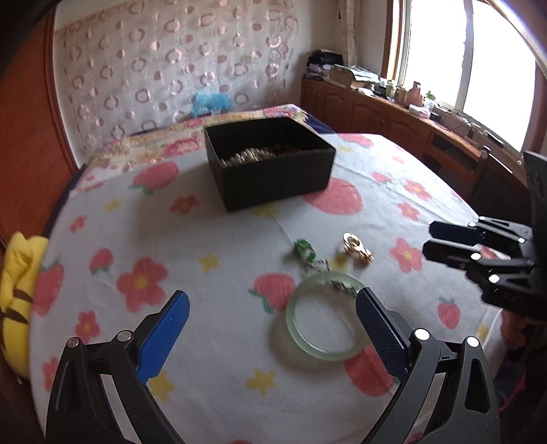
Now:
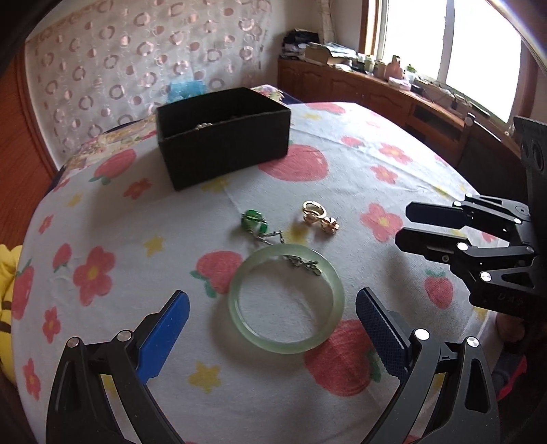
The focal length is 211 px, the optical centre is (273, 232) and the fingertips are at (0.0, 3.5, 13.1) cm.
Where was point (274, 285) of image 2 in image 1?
[322, 305]
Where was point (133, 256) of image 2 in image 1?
[187, 270]
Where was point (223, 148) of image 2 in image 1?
[277, 179]
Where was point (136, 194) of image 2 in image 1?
[184, 210]
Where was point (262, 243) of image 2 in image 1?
[312, 268]
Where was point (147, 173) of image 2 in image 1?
[192, 190]
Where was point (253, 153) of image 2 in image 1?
[299, 185]
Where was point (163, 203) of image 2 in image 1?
[214, 222]
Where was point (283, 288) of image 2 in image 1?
[330, 308]
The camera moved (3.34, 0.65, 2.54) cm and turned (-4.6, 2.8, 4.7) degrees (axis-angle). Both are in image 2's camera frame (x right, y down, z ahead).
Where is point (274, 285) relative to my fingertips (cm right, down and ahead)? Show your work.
In image 1: (322, 305)
Lens distortion: too large to triangulate
Depth by eye ~ 13.3 cm
Right of the camera ~ 0.1 cm
Down from the camera ~ 3.5 cm
From the fingertips = (right, down, depth) - fingertips = (0.1, 3.5, 13.3) - (0.0, 3.5, 13.1) = (0.1, 0.0, 0.2) cm
Between the fingers? yes
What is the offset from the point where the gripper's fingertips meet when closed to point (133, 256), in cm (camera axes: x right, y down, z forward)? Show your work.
In image 1: (187, 270)
Lens distortion: too large to triangulate
Depth by eye ~ 14.2 cm
Right of the camera ~ -11.3 cm
Down from the camera ~ 1.9 cm
From the fingertips = (right, down, depth) - fingertips = (-11.3, 1.9, 14.2) - (0.0, 3.5, 13.1) = (-11.3, -1.6, 1.1) cm
Between the fingers? no
